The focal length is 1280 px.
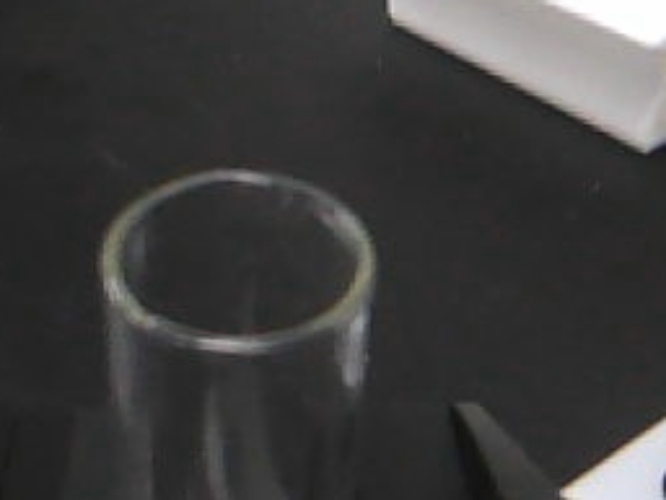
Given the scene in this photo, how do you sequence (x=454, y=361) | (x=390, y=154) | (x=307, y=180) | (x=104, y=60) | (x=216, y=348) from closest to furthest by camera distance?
(x=216, y=348)
(x=454, y=361)
(x=307, y=180)
(x=390, y=154)
(x=104, y=60)

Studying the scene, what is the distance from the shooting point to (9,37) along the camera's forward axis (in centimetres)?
54.2

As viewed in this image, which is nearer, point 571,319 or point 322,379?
point 322,379

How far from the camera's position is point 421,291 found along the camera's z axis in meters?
0.408

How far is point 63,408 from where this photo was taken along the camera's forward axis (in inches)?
14.09

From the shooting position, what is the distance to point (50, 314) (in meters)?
0.392

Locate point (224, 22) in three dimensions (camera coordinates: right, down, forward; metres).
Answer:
(-0.047, -0.100, 0.556)

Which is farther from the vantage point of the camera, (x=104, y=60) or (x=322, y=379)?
(x=104, y=60)

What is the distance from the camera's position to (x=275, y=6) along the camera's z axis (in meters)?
0.566

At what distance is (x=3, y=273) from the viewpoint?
16.04 inches

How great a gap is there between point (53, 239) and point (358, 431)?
33.7cm

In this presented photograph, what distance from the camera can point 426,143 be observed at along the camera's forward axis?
475 mm

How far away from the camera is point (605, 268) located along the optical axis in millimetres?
419

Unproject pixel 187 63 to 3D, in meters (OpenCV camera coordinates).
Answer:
(-0.060, -0.078, 0.527)

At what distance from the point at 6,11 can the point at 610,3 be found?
28.3 centimetres

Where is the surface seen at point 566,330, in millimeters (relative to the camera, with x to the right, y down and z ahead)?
(70, 24, 396)

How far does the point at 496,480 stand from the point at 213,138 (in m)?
0.390

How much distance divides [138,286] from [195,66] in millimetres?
436

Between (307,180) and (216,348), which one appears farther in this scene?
(307,180)

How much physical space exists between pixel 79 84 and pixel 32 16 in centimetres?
6.8

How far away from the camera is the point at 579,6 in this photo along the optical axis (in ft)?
1.346

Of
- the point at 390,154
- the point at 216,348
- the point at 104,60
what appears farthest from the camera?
the point at 104,60

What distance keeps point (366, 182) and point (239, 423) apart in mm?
364
